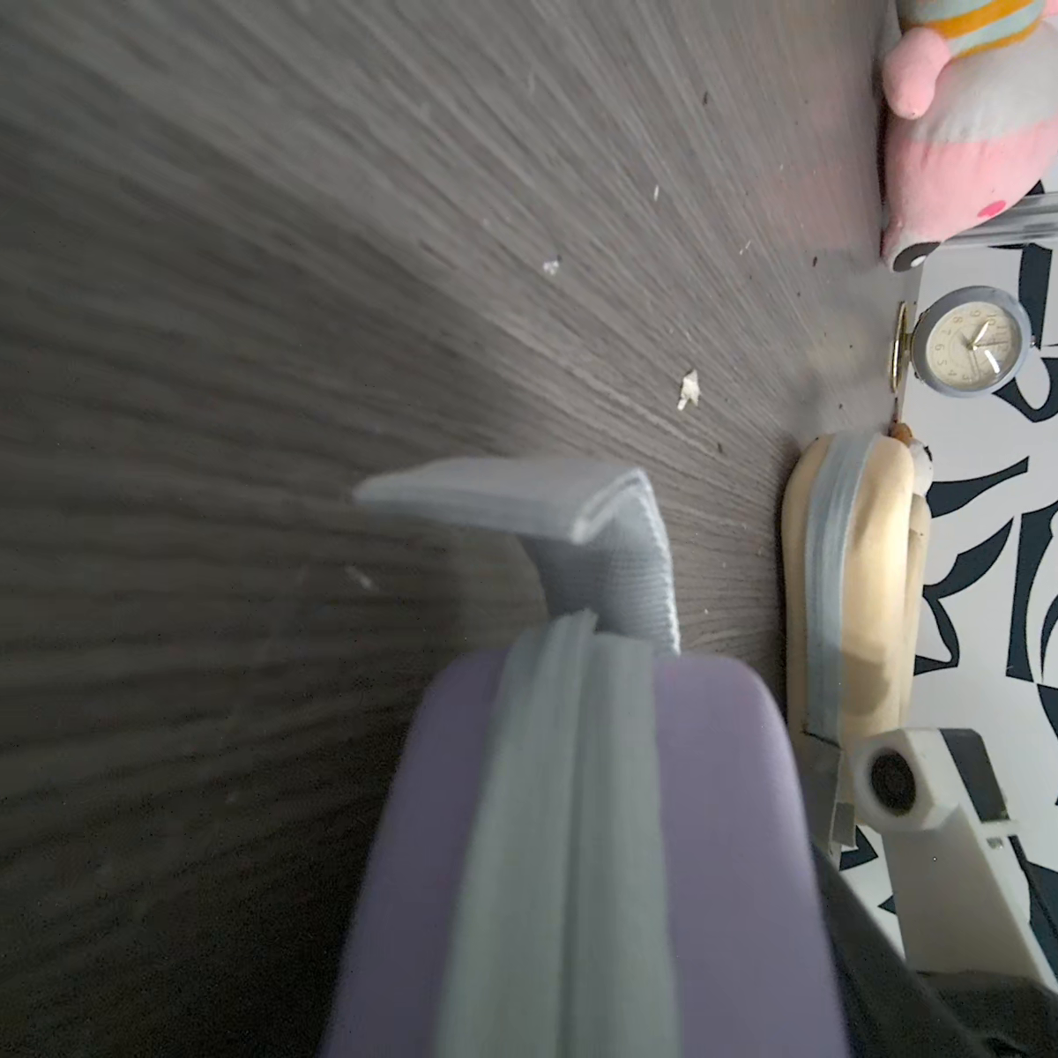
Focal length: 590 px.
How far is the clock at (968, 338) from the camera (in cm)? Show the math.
True span ~ 8.8 cm
Opposite edges: (933, 303), (1010, 380)
Apparent span = sqrt((1010 - 933)**2 + (380 - 303)**2) = 109 px
Distance = focal length * true span / apparent span = 590 * 8.8 / 109 = 47.6 cm
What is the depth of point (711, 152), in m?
0.144
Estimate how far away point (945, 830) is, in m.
0.197
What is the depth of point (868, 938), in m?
0.064
